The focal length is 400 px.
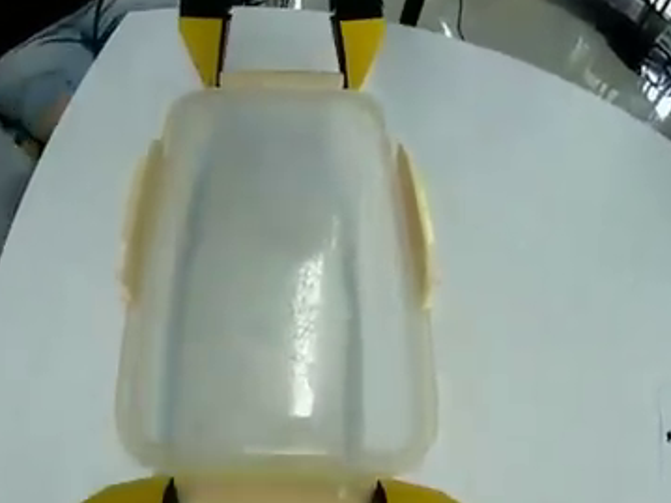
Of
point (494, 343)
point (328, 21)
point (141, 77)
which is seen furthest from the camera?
point (328, 21)

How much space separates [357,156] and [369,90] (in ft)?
0.72

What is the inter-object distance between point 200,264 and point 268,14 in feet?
1.33

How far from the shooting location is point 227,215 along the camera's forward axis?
0.15 m

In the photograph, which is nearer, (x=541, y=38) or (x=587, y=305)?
(x=587, y=305)

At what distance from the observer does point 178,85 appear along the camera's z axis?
0.32 meters

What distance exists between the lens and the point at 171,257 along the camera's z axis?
0.442ft

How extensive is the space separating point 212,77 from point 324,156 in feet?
0.23

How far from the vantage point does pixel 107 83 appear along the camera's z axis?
0.31 metres

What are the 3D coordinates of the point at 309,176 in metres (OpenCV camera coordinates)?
(-0.010, -0.031, 0.160)

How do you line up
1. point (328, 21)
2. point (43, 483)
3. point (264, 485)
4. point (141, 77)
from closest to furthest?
point (264, 485)
point (43, 483)
point (141, 77)
point (328, 21)

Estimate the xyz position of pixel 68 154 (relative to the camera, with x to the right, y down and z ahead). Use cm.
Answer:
(-21.4, -8.7, 26.3)

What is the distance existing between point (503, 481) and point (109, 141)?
38.5cm

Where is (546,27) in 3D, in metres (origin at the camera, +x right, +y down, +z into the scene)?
(1.754, -1.803, 2.453)

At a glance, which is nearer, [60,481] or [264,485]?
[264,485]

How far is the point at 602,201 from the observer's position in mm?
364

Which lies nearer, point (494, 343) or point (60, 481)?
point (60, 481)

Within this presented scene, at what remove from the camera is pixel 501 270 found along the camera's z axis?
28.3 centimetres

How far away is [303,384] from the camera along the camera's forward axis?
0.400ft

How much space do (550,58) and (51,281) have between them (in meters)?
2.82

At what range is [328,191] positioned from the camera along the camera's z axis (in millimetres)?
158

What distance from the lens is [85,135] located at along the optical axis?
10.82 inches

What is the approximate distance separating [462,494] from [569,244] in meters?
0.23
